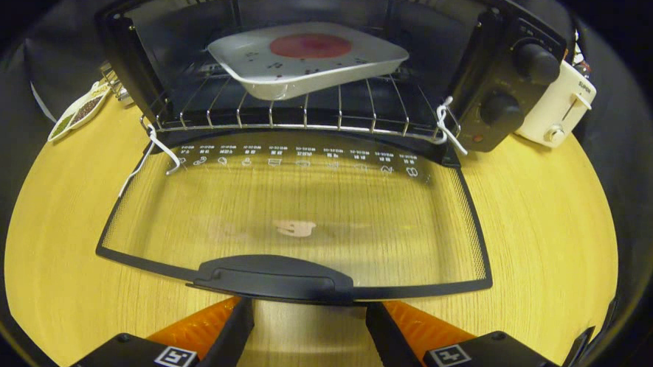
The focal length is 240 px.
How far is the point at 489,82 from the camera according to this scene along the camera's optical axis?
0.125 meters

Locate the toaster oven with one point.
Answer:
[322,49]

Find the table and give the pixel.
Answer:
(541,241)

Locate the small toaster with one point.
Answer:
[558,108]

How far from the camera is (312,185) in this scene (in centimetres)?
19.0

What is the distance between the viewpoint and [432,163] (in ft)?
0.702

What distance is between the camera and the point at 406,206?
0.184 metres

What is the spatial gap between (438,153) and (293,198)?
0.138 metres

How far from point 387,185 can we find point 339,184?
1.60 inches

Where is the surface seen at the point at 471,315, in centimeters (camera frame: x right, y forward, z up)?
(11.6, 12.9, -11.2)

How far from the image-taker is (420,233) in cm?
17.0

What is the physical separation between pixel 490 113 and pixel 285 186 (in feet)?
0.605

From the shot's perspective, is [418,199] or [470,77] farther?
[418,199]

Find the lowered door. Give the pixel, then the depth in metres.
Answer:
(292,211), 0.175 metres

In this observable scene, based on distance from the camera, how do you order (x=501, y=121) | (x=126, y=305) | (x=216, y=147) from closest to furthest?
(x=126, y=305), (x=501, y=121), (x=216, y=147)

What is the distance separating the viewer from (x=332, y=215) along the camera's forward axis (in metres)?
0.175

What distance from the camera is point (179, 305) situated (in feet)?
0.402

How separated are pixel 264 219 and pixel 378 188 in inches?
3.72

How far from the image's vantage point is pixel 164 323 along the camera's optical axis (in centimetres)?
11.0

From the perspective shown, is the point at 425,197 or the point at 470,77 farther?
the point at 425,197

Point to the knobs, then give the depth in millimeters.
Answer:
[502, 110], 140 millimeters

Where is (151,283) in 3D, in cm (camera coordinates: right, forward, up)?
(-13.3, 12.8, -8.5)
